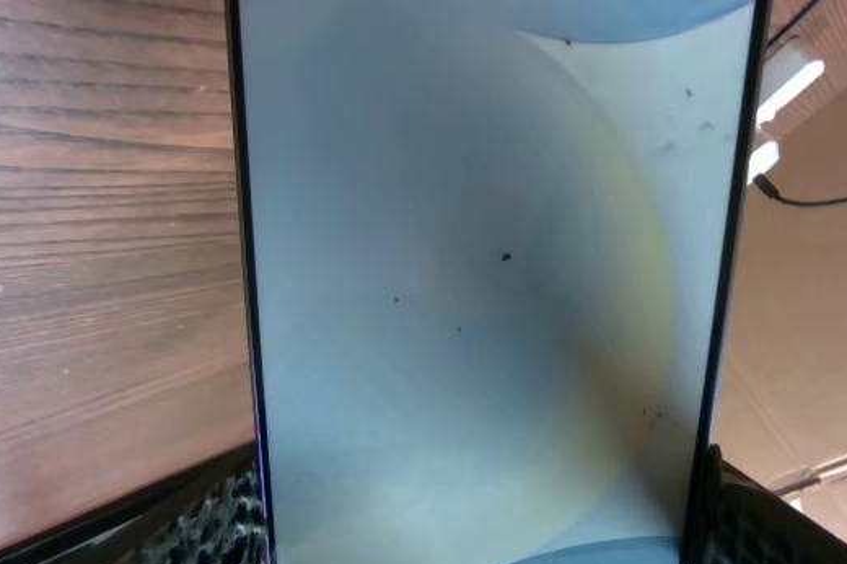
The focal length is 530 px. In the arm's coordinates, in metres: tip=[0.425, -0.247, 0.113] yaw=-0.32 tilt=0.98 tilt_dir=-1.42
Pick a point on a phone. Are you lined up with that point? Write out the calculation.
Phone: pixel (495, 144)
Going straight down, the gripper lands at: (482, 481)
Offset right in the picture: about 0.029 m
Offset up in the picture: about 0.035 m
Picture right, in the arm's axes = (cos(yaw), sin(yaw)) = (cos(-0.32), sin(-0.32)) = (0.949, -0.315)
Picture up, in the arm's axes = (-sin(yaw), cos(yaw)) = (0.315, 0.949)
Move = offset right * picture right + offset up * picture up = 0.029 * (0.949, -0.315) + 0.035 * (0.315, 0.949) = (0.039, 0.024) m
Goal = tip + move = (0.425, -0.247) + (0.039, 0.024) = (0.464, -0.223) m
Length of the move = sqrt(0.039^2 + 0.024^2) = 0.046 m
Lined up (within 0.02 m)? 0.046 >= 0.02, so no
